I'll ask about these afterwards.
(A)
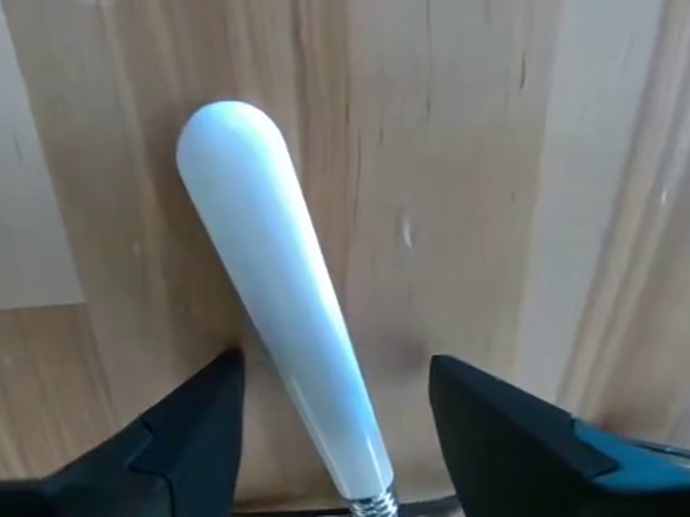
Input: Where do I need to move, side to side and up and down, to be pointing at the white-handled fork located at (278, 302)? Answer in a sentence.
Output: That's 0.014 m left and 0.023 m up.
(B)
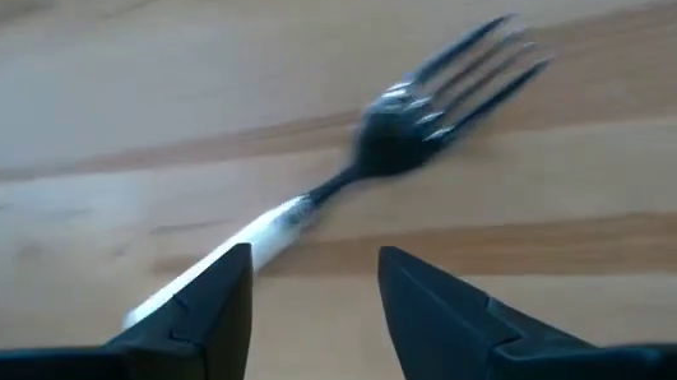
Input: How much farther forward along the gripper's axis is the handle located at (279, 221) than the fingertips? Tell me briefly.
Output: About 0.034 m, forward only.
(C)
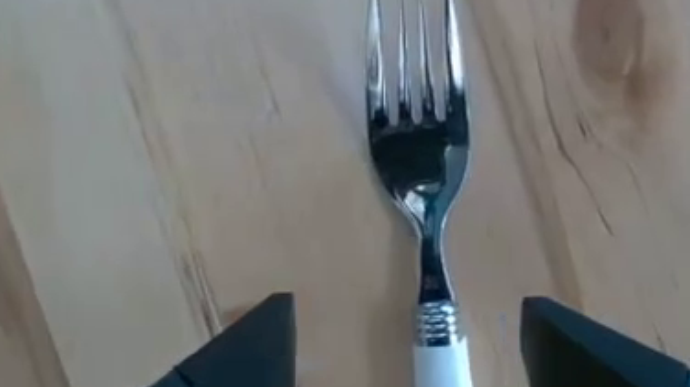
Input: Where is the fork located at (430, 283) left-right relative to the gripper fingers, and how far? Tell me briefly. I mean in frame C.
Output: Roughly 0.005 m right.
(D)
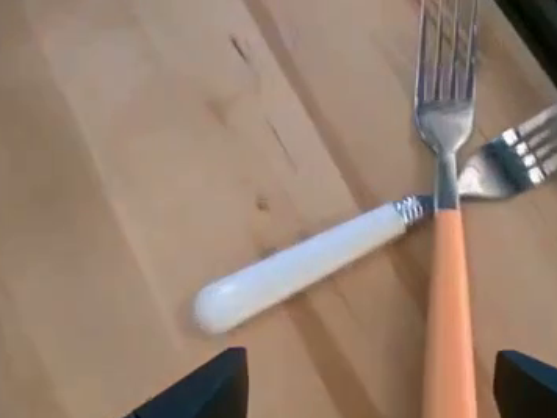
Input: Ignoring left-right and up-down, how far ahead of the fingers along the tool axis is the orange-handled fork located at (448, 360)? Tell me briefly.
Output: Around 0.058 m to go.
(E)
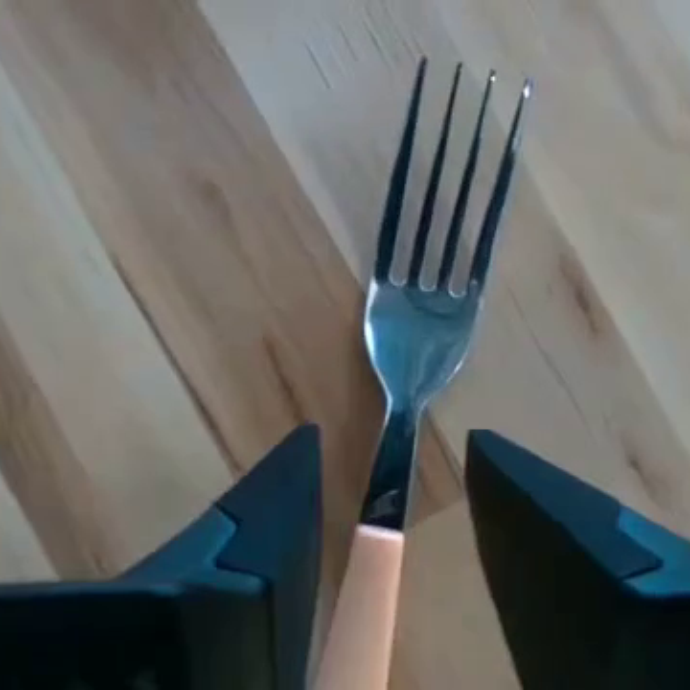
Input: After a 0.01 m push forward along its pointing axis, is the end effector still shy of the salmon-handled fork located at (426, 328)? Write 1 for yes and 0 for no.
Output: 1
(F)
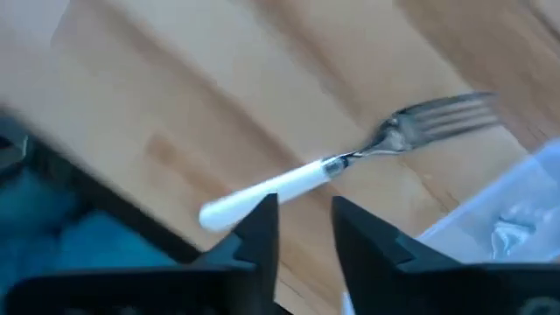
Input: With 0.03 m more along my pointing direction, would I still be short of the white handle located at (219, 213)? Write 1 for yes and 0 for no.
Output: 1
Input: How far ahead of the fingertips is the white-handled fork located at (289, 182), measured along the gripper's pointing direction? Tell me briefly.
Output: 0.053 m ahead.
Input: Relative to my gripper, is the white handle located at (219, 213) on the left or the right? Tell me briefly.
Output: Left!
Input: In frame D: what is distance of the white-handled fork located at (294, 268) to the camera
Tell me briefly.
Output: Approximately 0.189 m.
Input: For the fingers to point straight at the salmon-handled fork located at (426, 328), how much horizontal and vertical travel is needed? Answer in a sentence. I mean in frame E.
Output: That's 0.005 m right and 0.014 m up.
